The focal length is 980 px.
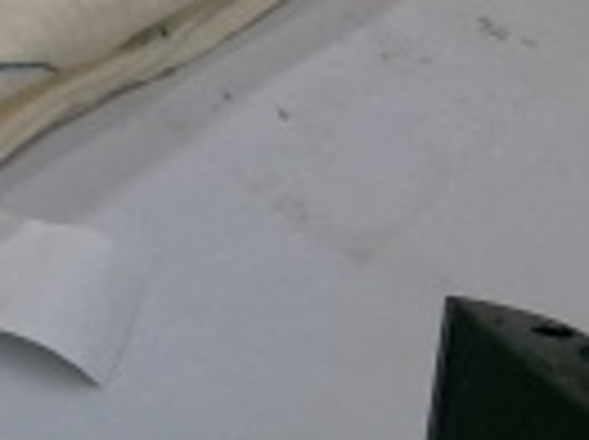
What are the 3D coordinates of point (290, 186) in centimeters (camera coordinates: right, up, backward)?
(-0.2, 0.7, -22.7)

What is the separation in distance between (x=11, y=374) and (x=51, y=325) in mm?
13

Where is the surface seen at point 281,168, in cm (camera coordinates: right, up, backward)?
(-0.4, 1.1, -23.0)

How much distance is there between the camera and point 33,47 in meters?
0.198

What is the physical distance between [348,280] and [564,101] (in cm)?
9.2

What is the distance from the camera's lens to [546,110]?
26.9 centimetres

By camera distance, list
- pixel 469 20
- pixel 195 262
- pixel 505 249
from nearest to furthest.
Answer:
pixel 195 262, pixel 505 249, pixel 469 20

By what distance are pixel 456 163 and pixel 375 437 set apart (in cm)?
8.3

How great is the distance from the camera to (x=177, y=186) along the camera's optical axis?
0.716ft

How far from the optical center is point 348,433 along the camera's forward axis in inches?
7.24

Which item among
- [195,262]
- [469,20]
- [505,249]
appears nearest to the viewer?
[195,262]

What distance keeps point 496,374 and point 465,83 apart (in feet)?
0.584

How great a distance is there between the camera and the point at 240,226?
0.214 metres

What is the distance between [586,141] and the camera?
0.263 metres

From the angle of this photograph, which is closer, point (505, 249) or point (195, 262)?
point (195, 262)

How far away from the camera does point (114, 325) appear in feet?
0.607

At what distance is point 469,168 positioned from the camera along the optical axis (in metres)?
0.245

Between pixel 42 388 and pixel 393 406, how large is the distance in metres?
0.066

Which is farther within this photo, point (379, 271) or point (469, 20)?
point (469, 20)

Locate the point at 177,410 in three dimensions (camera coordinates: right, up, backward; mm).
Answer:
(-21, -35, -177)

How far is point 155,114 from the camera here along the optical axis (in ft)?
0.766

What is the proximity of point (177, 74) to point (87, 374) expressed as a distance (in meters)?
0.095
